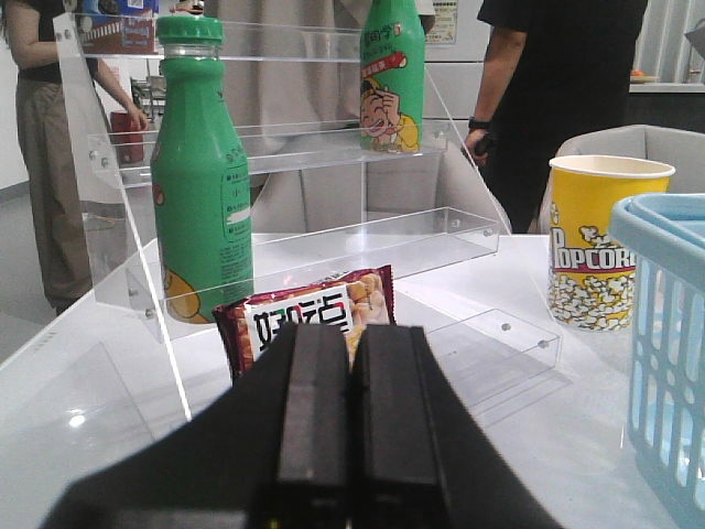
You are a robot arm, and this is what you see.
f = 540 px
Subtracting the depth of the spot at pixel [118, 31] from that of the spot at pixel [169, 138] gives -4.0 inches.
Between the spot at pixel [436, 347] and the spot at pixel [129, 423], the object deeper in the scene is the spot at pixel [436, 347].
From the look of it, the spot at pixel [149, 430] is 16.9 inches from the camera.
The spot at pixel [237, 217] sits 14.8 inches from the camera.
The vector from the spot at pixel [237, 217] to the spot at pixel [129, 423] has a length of 8.0 inches.
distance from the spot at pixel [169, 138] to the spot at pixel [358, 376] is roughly 11.7 inches
